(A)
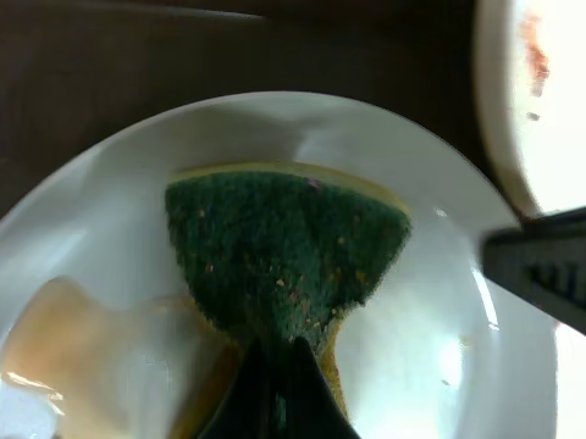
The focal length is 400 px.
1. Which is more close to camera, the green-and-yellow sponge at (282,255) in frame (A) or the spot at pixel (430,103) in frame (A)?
That's the green-and-yellow sponge at (282,255) in frame (A).
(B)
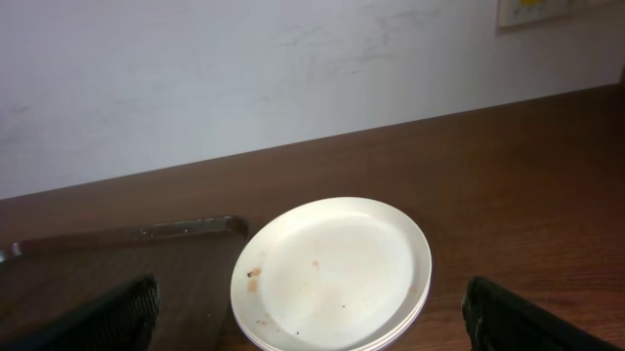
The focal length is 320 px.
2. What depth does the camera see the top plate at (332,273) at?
The camera is 30.7 cm from the top plate at (332,273).
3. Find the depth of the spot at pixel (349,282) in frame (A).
The spot at pixel (349,282) in frame (A) sits about 10.5 cm away.
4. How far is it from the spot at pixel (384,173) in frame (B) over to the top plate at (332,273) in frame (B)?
Just about 20.4 cm.
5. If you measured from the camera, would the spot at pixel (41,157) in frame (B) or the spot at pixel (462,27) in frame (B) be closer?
Closer: the spot at pixel (462,27) in frame (B)
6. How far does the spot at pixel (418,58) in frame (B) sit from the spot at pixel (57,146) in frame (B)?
They're about 70.8 cm apart.
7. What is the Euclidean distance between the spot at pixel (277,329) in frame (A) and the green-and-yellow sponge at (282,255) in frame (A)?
approx 1.8 cm
